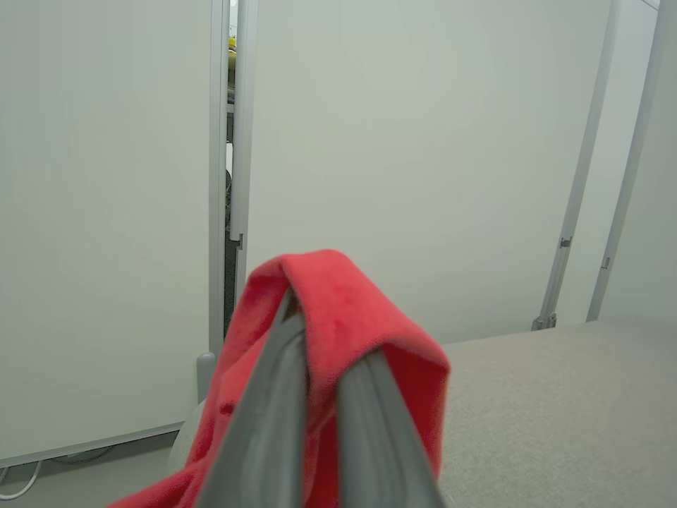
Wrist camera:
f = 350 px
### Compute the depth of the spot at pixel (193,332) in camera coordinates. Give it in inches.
27.9

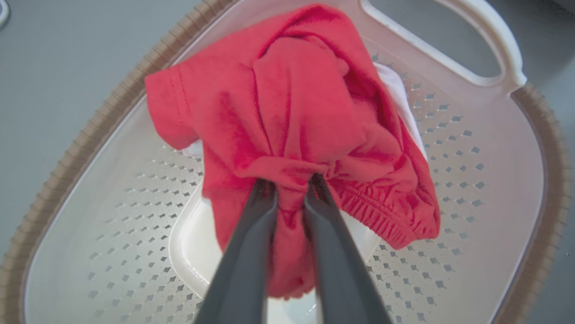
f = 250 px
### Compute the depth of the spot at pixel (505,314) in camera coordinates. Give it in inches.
4.5

